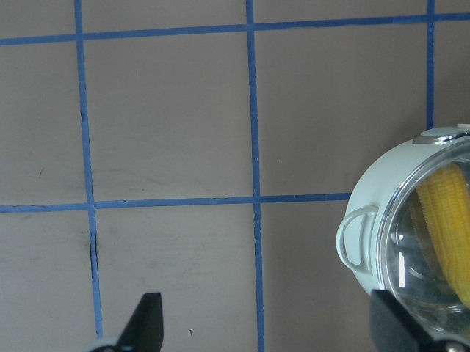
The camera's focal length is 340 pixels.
the move, not forward, that aims the claw at the corn located at (x=443, y=193)? Give it in cm. Format: JSON Positive means right and down.
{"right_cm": 21.8, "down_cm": -1.6}
If you want to line up with the lid located at (x=423, y=252), is it a left or a right move? Format: JSON
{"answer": "right"}
Teleop check — nudging the hand 30 centimetres forward, would it still be short of the corn located at (x=443, y=193)? Format: JSON
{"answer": false}
How much does the wrist need to advance for the fingertips to be even with the lid located at (x=423, y=252)? Give it in cm. Format: JSON
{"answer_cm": 27.1}
